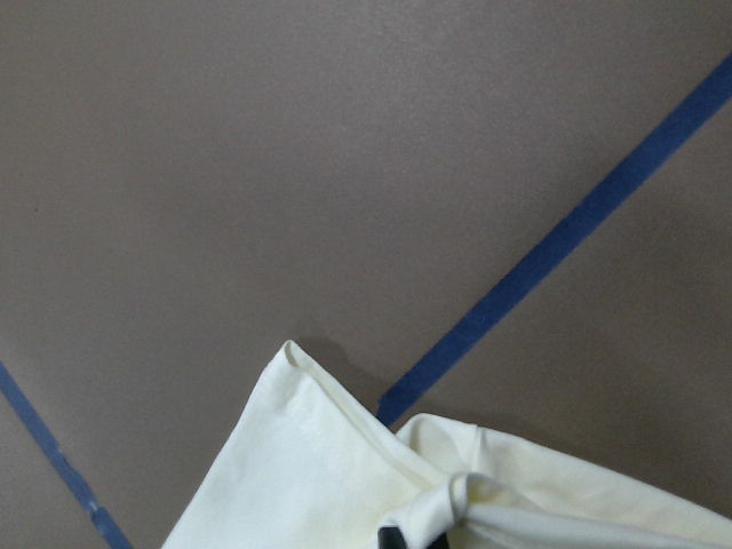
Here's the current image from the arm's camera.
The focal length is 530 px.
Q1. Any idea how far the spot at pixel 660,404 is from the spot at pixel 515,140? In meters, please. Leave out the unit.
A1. 0.101

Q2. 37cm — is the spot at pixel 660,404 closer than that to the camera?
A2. yes

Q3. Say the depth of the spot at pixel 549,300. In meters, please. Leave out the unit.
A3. 0.182

